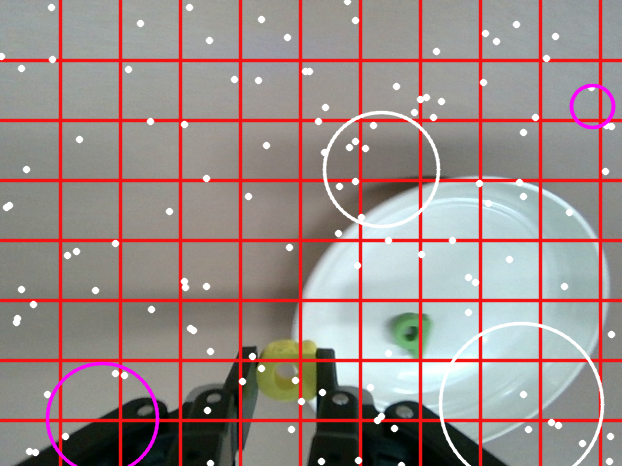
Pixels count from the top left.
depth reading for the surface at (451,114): 0.210 m
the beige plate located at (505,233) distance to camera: 0.232 m
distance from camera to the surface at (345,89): 0.199 m
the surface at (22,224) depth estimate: 0.204 m
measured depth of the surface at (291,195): 0.215 m
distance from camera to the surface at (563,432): 0.310 m
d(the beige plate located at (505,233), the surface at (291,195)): 0.135 m
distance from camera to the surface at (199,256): 0.222 m
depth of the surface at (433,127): 0.211 m
